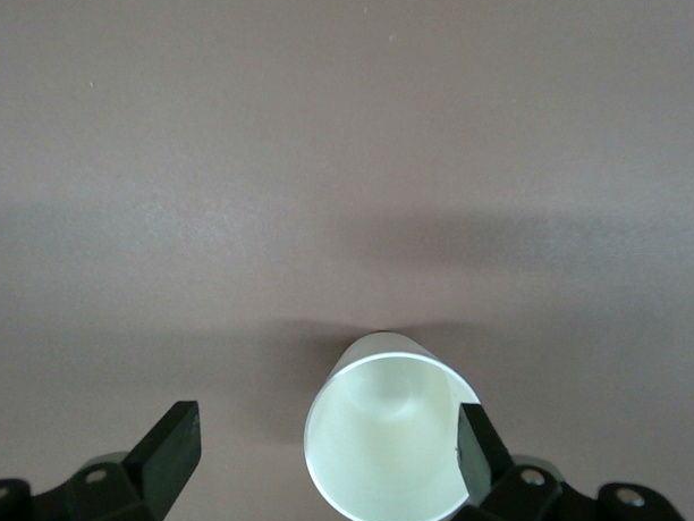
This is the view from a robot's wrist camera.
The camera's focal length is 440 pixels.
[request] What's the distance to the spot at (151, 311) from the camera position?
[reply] Around 266 millimetres.
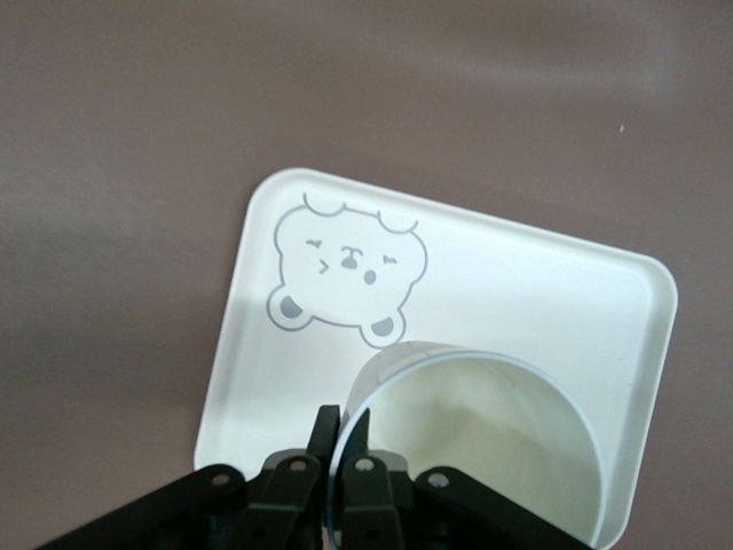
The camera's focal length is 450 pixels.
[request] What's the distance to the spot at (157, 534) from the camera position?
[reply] Around 95 millimetres.
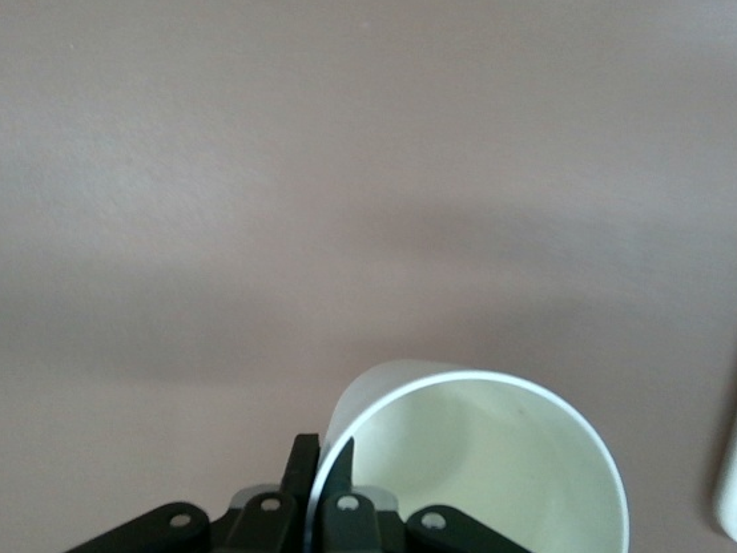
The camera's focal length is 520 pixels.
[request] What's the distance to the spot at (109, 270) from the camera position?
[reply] Around 322 millimetres.
